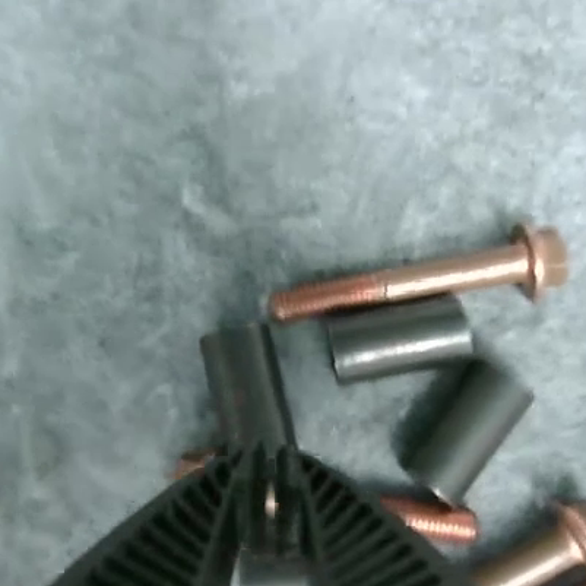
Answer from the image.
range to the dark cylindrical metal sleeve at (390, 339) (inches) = 6.2
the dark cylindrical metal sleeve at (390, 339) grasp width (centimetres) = 1.6
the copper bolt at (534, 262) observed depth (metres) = 0.160
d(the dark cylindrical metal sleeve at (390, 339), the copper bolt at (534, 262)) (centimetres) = 4.0
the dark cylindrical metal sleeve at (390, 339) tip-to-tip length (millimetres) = 33
